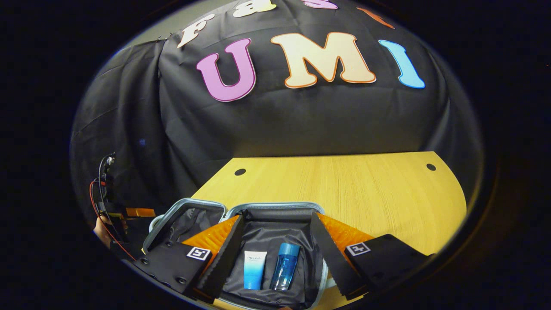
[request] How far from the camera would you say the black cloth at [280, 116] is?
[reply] around 21.3 in
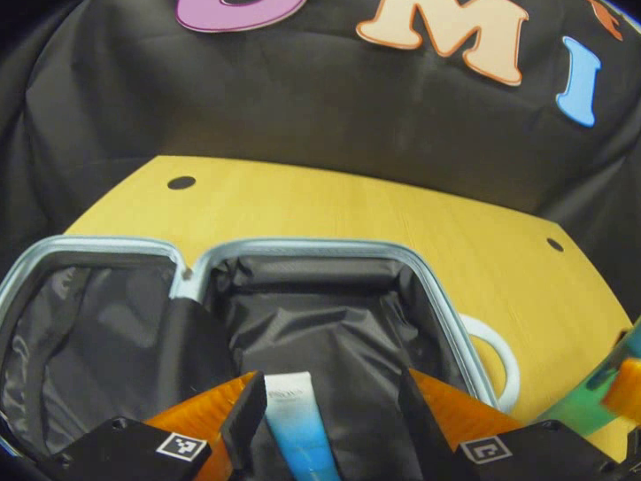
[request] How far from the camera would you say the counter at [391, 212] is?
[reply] around 19.6 in
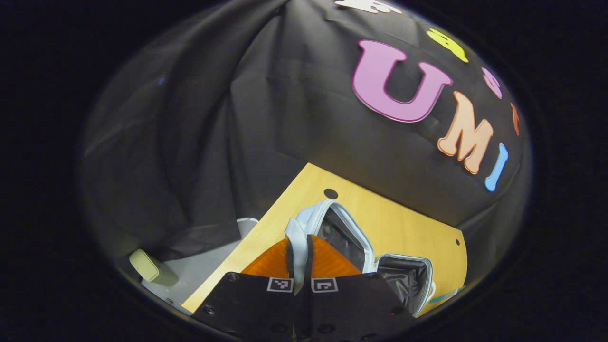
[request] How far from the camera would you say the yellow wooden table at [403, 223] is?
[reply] around 17.2 in
